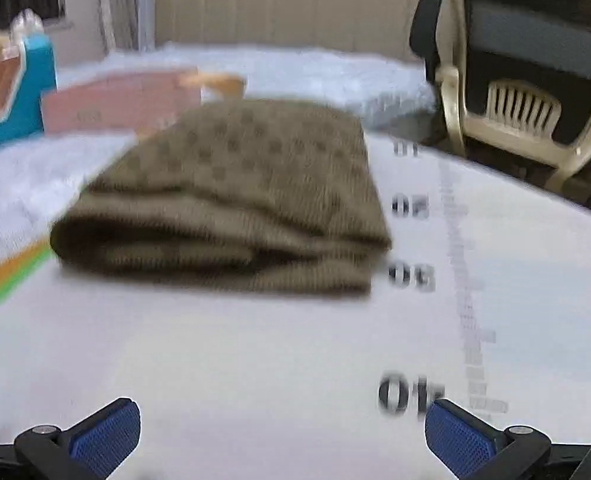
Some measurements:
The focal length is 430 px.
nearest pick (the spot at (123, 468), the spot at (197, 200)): The spot at (123, 468)
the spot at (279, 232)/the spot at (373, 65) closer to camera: The spot at (279, 232)
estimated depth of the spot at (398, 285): 258 millimeters
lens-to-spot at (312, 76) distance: 998 millimeters
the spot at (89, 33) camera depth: 2388 millimeters
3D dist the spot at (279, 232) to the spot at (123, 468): 160 millimeters
